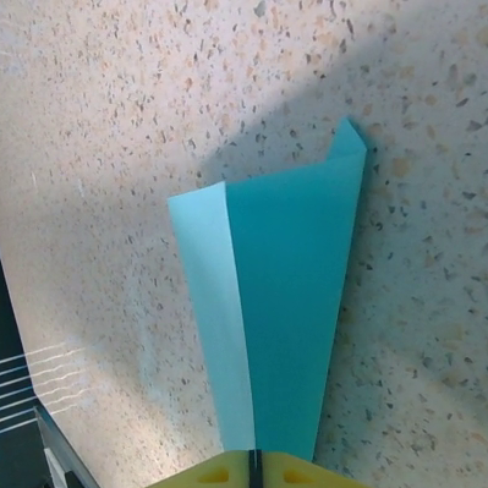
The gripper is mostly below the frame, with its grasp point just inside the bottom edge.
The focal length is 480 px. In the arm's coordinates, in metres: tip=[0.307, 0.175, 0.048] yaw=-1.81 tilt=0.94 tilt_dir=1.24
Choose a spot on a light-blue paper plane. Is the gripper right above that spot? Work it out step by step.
Light-blue paper plane: pixel (263, 241)
Where the gripper would land: (399, 401)
Gap right in the picture ≈ -0.027 m
Gap up in the picture ≈ 0.038 m
Picture right, in the arm's axes = (cos(yaw), sin(yaw)) = (cos(-1.81), sin(-1.81)) = (-0.237, -0.972)
Picture up, in the arm's axes = (-sin(yaw), cos(yaw)) = (0.972, -0.237)
Move = gap right * picture right + gap up * picture up = -0.027 * (-0.237, -0.972) + 0.038 * (0.972, -0.237) = (0.043, 0.017) m
New position = tip + move = (0.307, 0.175) + (0.043, 0.017) = (0.350, 0.192) m
Distance to move = sqrt(0.043^2 + 0.017^2) = 0.046 m
Lined up (within 0.02 m)? 0.046 >= 0.02, so no
